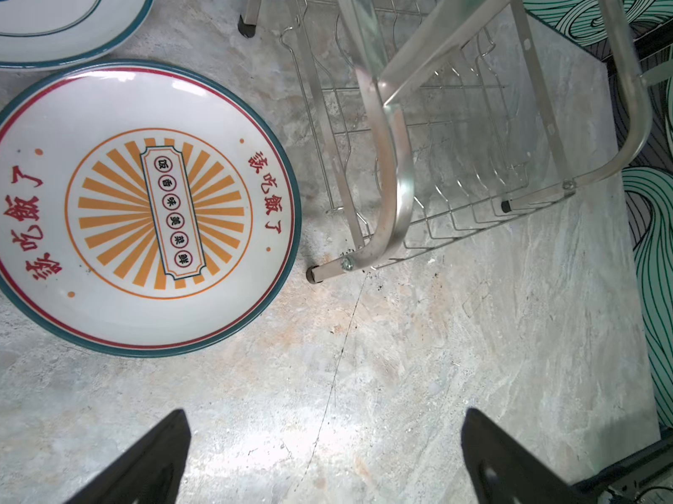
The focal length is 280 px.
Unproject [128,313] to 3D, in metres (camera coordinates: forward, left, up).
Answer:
(0.190, 0.144, -0.040)

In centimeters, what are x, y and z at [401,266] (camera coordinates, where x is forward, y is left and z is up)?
(31.5, -7.1, -1.6)

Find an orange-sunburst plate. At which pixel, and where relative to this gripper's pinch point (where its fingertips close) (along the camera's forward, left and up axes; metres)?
[134,209], offset (0.111, 0.145, 0.083)

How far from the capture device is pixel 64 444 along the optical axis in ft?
0.563

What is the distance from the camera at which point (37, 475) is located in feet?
0.538

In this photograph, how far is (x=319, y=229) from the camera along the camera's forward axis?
10.85 inches

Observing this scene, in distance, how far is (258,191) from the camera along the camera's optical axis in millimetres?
245

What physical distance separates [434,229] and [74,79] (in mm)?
343

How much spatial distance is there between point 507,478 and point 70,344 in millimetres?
247

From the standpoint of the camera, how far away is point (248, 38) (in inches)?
10.61

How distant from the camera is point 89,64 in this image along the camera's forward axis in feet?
0.626

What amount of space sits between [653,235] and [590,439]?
0.440m

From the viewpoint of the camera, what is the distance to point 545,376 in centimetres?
40.3

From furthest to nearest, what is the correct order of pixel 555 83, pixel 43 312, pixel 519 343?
pixel 555 83 > pixel 519 343 > pixel 43 312

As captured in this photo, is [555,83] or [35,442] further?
[555,83]

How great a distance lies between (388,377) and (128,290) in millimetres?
240

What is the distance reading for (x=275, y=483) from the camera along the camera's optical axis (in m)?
0.226

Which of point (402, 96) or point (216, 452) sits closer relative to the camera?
point (402, 96)
